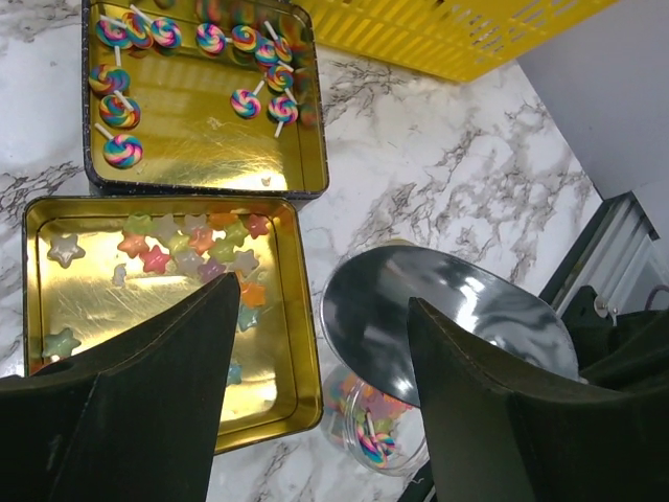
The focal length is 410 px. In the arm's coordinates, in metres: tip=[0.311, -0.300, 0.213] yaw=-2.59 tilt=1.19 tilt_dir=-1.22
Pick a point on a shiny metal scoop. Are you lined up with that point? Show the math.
Shiny metal scoop: at (368, 293)
Where the gripper would land if it went straight down: (215, 338)
Gap right in the image ≈ 0.023 m
Gap up in the image ≈ 0.007 m
Image right, in the arm's axes = (cos(yaw), sin(yaw)) = (cos(-2.59), sin(-2.59)) = (-0.852, -0.524)
Image up, in the arm's axes = (-sin(yaw), cos(yaw)) = (0.524, -0.852)
Move = gap right × image right + gap up × image up = 0.023 × (-0.852, -0.524) + 0.007 × (0.524, -0.852) = (-0.016, -0.018) m
Target = tip + move = (0.311, -0.300) + (-0.016, -0.018) = (0.295, -0.318) m
Distance to move = √((-0.016)² + (-0.018)²) = 0.024 m
Lined up (within 0.02 m)? 0.024 ≥ 0.02, so no
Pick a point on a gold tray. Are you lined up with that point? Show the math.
Gold tray: at (275, 402)
Where the gripper would land if it went straight down: (215, 338)
Gap right in the image ≈ 0.050 m
Gap up in the image ≈ -0.048 m
Image right, in the arm's axes = (cos(yaw), sin(yaw)) = (cos(-2.59), sin(-2.59)) = (-0.852, -0.524)
Image up, in the arm's axes = (-sin(yaw), cos(yaw)) = (0.524, -0.852)
Move = gap right × image right + gap up × image up = 0.050 × (-0.852, -0.524) + (-0.048) × (0.524, -0.852) = (-0.068, 0.015) m
Target = tip + move = (0.311, -0.300) + (-0.068, 0.015) = (0.243, -0.285) m
Distance to move = √((-0.068)² + 0.015²) = 0.070 m
Lined up (within 0.02 m)? 0.070 ≥ 0.02, so no
